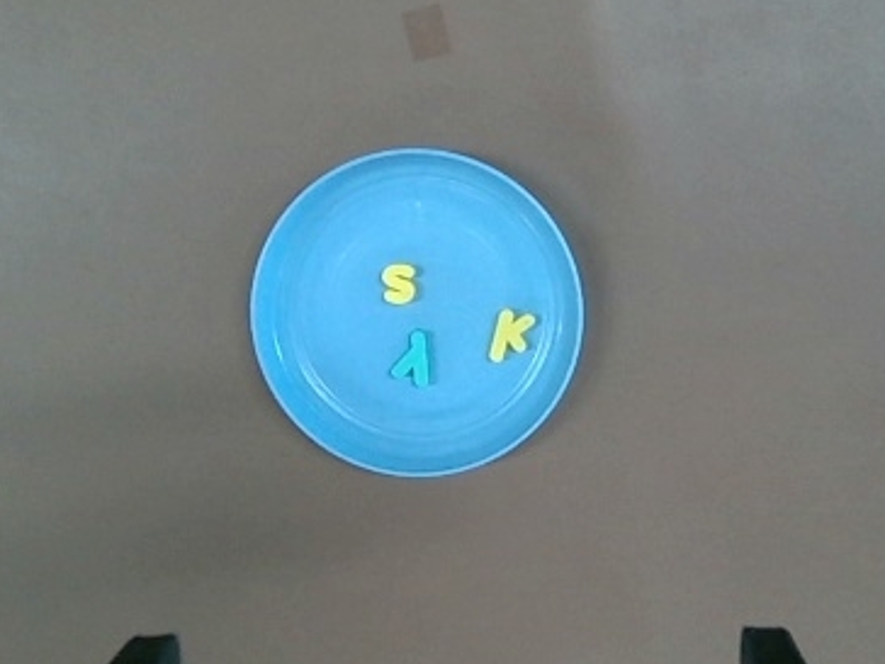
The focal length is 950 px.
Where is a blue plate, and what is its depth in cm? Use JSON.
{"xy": [390, 380], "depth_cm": 58.6}
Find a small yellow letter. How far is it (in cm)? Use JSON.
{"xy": [509, 324], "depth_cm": 58.0}
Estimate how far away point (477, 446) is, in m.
0.58
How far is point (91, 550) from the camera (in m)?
0.60
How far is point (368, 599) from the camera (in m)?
0.61
